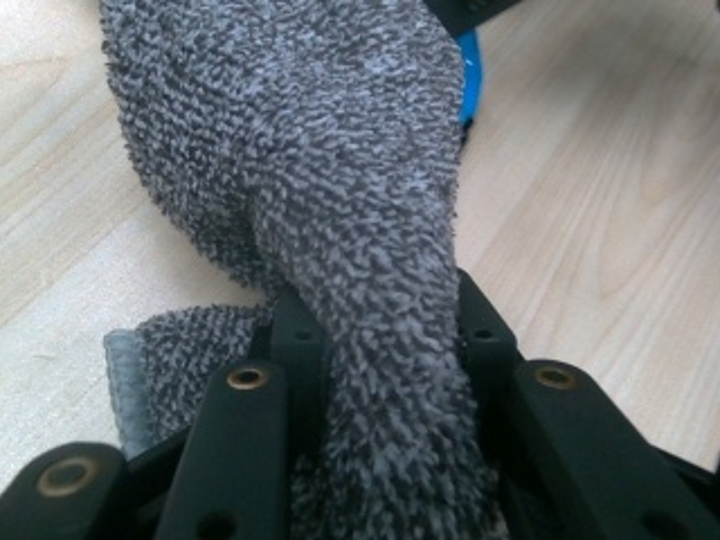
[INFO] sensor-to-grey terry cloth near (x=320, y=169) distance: 8 cm
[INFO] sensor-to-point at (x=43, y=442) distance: 10 cm
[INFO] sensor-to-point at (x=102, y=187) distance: 12 cm
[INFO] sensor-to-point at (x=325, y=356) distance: 7 cm
